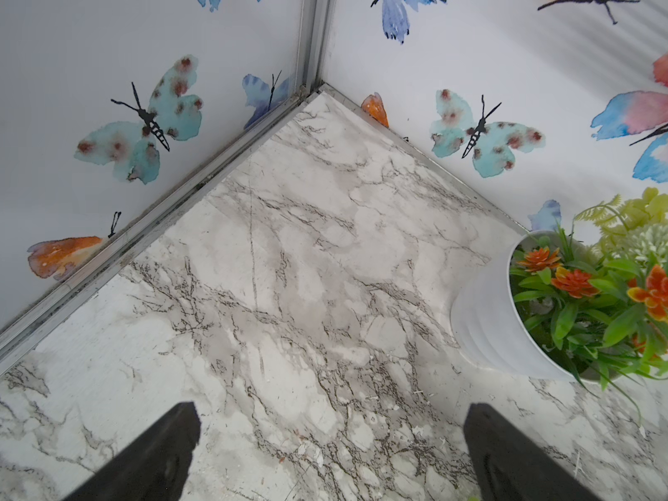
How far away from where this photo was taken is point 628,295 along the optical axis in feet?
0.57

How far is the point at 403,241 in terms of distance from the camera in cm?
38.0

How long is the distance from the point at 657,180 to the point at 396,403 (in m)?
0.38

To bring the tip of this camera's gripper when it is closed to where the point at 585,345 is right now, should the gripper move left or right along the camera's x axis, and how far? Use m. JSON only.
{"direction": "right", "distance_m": 0.184}

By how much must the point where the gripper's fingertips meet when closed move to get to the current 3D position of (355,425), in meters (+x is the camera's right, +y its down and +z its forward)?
(0.023, 0.113, 0.187)

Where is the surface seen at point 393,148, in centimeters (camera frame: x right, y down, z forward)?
(9.3, -14.8, 44.2)

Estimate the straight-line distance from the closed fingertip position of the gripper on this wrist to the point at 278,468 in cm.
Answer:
21.4

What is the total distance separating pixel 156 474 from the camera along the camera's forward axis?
7.3 centimetres

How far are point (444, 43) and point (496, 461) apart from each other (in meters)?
0.42

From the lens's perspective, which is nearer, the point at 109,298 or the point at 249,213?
the point at 109,298

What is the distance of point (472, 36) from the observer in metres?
0.34

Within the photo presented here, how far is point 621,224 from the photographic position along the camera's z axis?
27.6cm

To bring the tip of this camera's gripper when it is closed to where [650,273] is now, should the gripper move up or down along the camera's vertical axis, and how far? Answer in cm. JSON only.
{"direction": "up", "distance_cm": 3.9}

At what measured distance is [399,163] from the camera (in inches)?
17.05

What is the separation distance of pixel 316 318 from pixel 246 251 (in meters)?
0.11

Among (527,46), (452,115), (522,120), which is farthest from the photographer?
(452,115)

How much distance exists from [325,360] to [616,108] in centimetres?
40.1

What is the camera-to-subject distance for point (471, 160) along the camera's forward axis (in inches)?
17.12

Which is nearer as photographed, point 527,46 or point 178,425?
point 178,425

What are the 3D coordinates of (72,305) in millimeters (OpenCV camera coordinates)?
(-253, 50, 266)

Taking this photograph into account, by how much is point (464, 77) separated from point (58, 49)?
416mm

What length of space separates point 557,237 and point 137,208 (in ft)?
1.54

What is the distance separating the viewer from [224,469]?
0.803 ft

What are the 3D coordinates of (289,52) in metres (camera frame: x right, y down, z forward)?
(-0.070, -0.286, 0.436)

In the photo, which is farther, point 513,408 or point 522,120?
point 522,120

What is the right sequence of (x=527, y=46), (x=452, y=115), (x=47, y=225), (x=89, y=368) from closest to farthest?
(x=89, y=368) → (x=47, y=225) → (x=527, y=46) → (x=452, y=115)

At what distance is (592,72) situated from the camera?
0.30 metres
